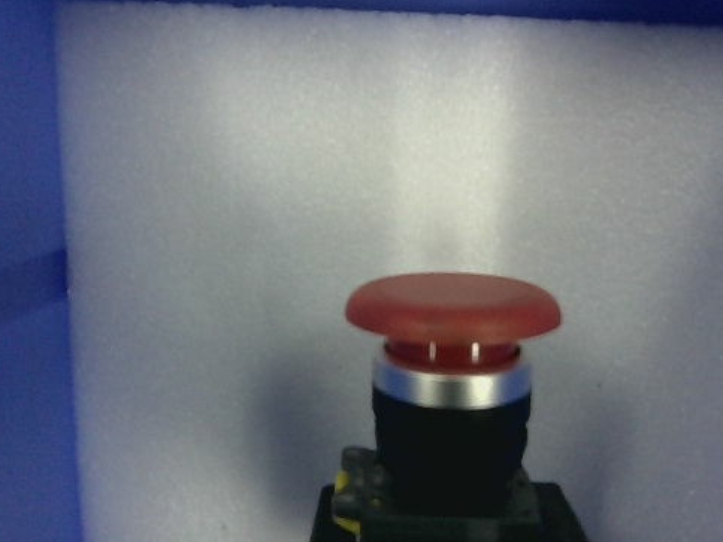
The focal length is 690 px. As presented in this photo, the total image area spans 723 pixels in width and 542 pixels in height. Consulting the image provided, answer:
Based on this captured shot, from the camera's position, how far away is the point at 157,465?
0.168m

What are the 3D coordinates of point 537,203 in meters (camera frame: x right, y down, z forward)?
(0.039, -0.015, 0.153)

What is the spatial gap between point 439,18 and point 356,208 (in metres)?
0.044

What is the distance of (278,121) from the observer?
0.154m

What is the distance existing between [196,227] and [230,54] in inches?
1.52

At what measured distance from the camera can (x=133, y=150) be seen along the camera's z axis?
0.156 m

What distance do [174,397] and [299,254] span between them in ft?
0.150

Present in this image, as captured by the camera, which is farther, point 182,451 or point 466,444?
point 182,451

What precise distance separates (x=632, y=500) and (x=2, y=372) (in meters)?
0.142

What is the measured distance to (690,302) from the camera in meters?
0.154

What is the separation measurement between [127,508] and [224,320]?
0.054m

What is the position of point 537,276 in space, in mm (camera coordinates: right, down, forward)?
(40, 1, 156)

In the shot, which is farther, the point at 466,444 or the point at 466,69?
the point at 466,69

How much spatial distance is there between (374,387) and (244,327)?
4.2 centimetres

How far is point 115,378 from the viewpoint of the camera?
0.541 feet

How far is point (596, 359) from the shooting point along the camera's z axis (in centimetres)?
15.8

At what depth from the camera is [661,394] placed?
0.519 ft

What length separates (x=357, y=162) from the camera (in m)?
0.154

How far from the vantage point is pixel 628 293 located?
0.155m

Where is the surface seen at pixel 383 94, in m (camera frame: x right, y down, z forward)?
(0.005, -0.038, 0.152)
